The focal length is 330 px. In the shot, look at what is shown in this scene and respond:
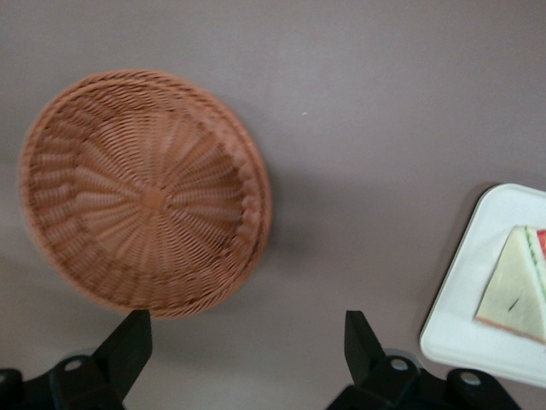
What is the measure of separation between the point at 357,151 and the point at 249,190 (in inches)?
5.58

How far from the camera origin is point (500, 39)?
0.374m

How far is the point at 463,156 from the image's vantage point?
0.408 m

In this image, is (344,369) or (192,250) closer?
(192,250)

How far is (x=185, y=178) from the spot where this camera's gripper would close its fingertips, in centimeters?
27.9

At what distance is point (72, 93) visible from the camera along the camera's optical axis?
346 mm

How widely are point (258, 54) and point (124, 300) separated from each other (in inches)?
13.57

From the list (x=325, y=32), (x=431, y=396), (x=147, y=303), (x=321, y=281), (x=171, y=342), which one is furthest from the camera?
(x=171, y=342)

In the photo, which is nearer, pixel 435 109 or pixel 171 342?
pixel 435 109

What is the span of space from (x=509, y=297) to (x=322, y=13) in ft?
1.450

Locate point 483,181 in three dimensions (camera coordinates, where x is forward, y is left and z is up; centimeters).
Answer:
(41.5, -26.3, 3.5)

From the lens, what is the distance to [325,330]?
477mm

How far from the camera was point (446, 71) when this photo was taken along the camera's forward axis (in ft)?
1.259

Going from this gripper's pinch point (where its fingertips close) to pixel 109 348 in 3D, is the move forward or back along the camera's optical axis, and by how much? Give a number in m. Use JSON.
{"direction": "back", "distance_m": 0.048}

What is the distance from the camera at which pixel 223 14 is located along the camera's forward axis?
14.73 inches

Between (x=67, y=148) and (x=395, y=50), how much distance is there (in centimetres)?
40.2

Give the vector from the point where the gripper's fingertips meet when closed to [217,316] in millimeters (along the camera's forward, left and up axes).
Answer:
(311, 70, -101)

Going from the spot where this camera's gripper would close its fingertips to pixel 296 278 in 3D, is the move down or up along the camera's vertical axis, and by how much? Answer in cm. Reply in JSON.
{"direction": "down", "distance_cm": 4.2}

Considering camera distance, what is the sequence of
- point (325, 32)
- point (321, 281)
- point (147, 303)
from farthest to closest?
1. point (321, 281)
2. point (147, 303)
3. point (325, 32)

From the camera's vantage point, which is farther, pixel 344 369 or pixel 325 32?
pixel 344 369

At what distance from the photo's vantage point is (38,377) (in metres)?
0.107

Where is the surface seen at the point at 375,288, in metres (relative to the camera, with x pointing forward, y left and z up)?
(0.457, -0.139, -0.109)

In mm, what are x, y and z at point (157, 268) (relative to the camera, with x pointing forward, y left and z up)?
(444, 159, -80)

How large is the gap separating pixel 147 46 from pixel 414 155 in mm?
346

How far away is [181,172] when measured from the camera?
406mm

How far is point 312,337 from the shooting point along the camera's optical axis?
48.0 cm

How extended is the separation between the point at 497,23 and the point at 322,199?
0.278 metres
